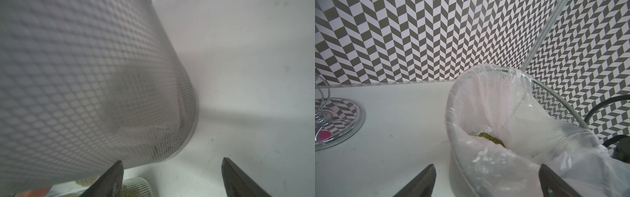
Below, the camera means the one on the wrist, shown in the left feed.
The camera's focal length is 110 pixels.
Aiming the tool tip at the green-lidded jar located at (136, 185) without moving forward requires 54 mm to the left and 121 mm down.
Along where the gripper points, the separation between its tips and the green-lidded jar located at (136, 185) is 50 mm.
